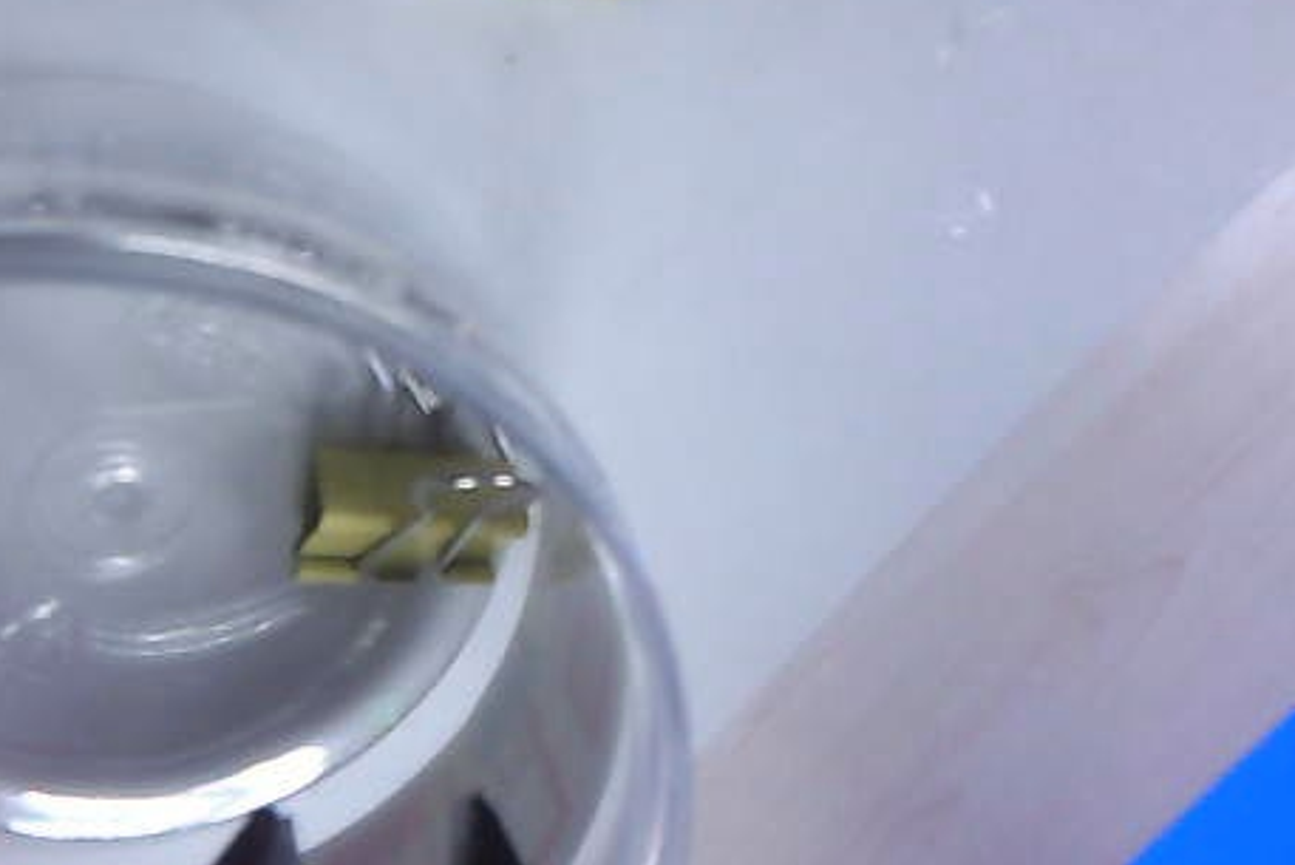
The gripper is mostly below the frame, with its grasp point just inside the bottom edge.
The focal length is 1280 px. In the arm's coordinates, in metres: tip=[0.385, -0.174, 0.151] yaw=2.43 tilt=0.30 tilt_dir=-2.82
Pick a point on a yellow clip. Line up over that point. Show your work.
Yellow clip: pixel (403, 514)
Where the gripper would land: (352, 527)
Gap right in the image ≈ 0.006 m
Gap up in the image ≈ 0.001 m
Image right, in the arm's axes = (cos(yaw), sin(yaw)) = (cos(2.43), sin(2.43)) = (-0.757, 0.653)
Image up, in the arm's axes = (-sin(yaw), cos(yaw)) = (-0.653, -0.757)
Move = gap right × image right + gap up × image up = 0.006 × (-0.757, 0.653) + 0.001 × (-0.653, -0.757) = (-0.005, 0.003) m
Target = tip + move = (0.385, -0.174) + (-0.005, 0.003) = (0.380, -0.171) m
Length of the move = √((-0.005)² + 0.003²) = 0.006 m
Lined up before moving (within 0.02 m)? 0.006 < 0.02, so yes
